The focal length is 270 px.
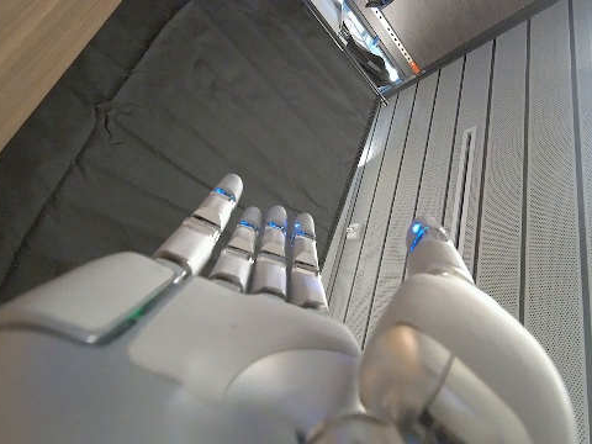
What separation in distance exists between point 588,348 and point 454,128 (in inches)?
53.83

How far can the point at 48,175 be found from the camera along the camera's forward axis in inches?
23.81

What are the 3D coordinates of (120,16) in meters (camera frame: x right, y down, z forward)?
(-0.405, -0.442, 0.692)

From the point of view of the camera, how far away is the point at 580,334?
929mm

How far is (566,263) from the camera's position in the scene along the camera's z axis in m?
1.048

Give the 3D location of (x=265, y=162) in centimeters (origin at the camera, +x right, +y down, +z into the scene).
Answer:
(-9.8, -18.7, 95.0)

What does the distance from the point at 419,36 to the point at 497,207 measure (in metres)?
1.385

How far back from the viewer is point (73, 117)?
633mm

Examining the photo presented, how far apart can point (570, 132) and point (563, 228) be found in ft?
1.633

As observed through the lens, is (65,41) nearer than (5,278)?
Yes

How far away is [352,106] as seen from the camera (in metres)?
1.184

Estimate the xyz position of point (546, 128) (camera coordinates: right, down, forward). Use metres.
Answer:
(1.334, -0.457, 1.341)

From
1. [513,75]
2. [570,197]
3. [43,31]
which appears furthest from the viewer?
[513,75]

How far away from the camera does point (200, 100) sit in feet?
2.679

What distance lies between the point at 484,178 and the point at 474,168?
9.8 centimetres

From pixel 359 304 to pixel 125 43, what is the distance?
65.15 inches

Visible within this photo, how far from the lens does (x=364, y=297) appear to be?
1797 mm

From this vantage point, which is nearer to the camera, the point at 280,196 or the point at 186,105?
the point at 186,105

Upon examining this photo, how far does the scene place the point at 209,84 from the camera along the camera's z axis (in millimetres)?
831

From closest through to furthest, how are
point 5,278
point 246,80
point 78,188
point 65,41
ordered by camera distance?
point 65,41 → point 5,278 → point 78,188 → point 246,80

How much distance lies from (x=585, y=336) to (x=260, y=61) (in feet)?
4.892

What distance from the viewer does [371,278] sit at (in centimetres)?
181.0

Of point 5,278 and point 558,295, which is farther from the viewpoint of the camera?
point 558,295
